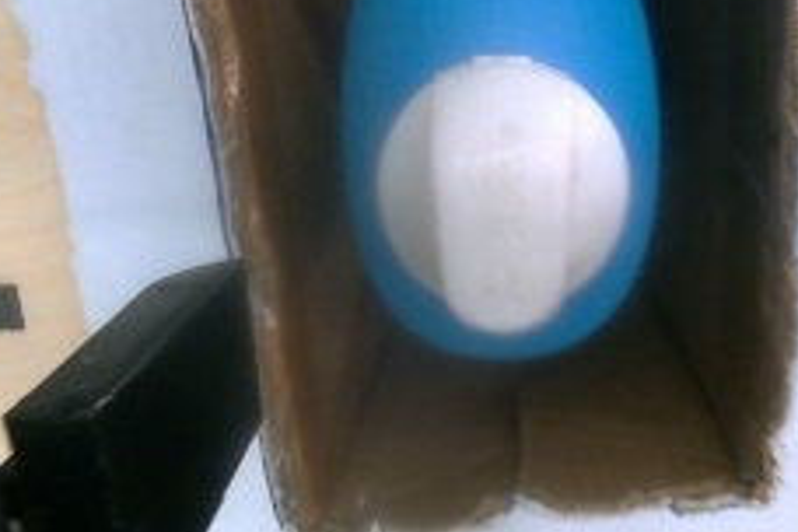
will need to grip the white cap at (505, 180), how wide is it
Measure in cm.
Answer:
3.2cm
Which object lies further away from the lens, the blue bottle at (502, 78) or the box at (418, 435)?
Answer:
the box
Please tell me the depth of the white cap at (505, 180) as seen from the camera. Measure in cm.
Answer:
8.9cm
